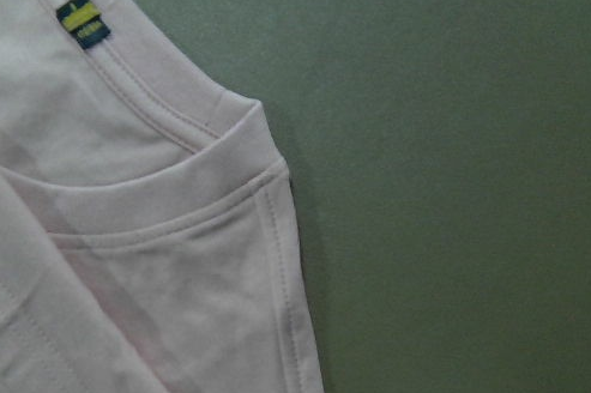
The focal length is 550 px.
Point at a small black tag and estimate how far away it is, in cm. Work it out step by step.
Pixel: (77, 14)
Edges: (70, 31), (97, 10)
Span in the image = √((97 − 70)² + (31 − 10)²) = 34 px
Physical span ≈ 1.1 cm
Depth = focal length × physical span / span in the image = 550 × 1.1 / 34 = 17.8 cm
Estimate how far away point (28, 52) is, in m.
0.185
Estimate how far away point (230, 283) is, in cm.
17.8
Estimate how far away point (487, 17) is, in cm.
17.4
